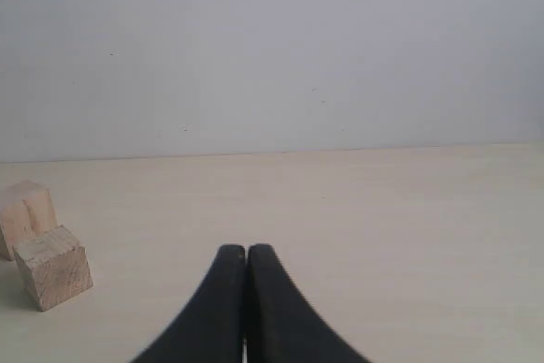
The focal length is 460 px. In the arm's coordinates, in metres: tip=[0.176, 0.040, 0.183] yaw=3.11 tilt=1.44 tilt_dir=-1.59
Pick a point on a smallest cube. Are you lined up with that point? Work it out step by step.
Smallest cube: at (52, 264)
Spot straight below the gripper: below the image
Offset right in the image ≈ -0.181 m
Offset up in the image ≈ 0.227 m
Image right, in the arm's axes = (cos(yaw), sin(yaw)) = (cos(3.11), sin(3.11)) = (-1.000, 0.032)
Image up, in the arm's axes = (-sin(yaw), cos(yaw)) = (-0.032, -1.000)
Move = offset right · image right + offset up · image up = -0.181 · (-1.000, 0.032) + 0.227 · (-0.032, -1.000) = (0.174, -0.233) m
Target = tip + move = (0.176, 0.040) + (0.174, -0.233) = (0.350, -0.193) m
Distance to move = √(0.174² + (-0.233)²) = 0.291 m
Lined up (within 0.02 m)? 0.291 ≥ 0.02, so no
